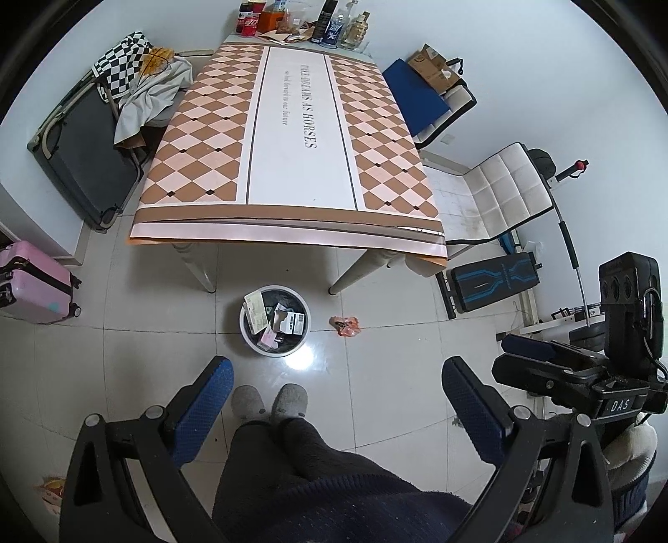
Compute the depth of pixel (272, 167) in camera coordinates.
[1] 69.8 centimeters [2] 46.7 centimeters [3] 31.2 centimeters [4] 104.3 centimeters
[2]

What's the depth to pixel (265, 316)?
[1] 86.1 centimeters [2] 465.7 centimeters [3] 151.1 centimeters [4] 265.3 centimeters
[1]

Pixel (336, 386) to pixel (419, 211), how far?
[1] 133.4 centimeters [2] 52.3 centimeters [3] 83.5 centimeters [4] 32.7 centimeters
[3]

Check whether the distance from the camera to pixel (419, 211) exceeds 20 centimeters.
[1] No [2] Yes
[2]

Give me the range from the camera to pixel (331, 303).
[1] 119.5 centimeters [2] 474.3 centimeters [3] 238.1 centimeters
[1]

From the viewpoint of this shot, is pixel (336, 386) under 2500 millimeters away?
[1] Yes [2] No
[1]

